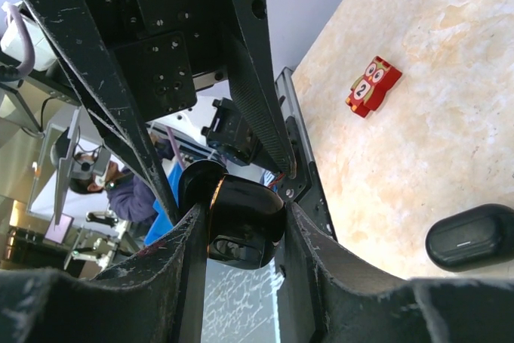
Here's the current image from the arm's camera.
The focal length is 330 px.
Along the viewing direction, how far away is the black charging case at (478, 237)?
a) 17 inches b) 8 inches
Answer:
b)
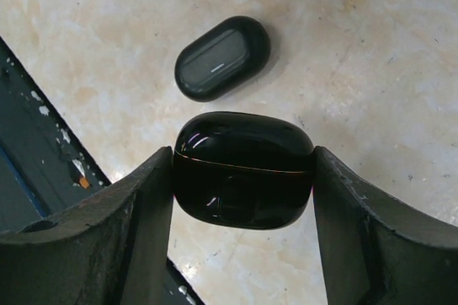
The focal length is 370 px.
Along the viewing direction, how far away is the glossy black charging case at (244, 162)?
a) 5 inches b) 10 inches c) 21 inches
Answer:
a)
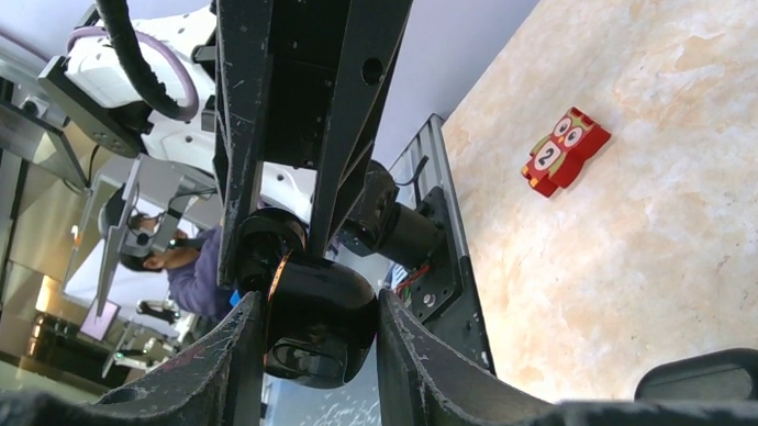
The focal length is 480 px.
Along the viewing direction, how far away is the red owl block at (561, 152)?
a) 3 inches b) 15 inches c) 5 inches d) 9 inches
Answer:
b)
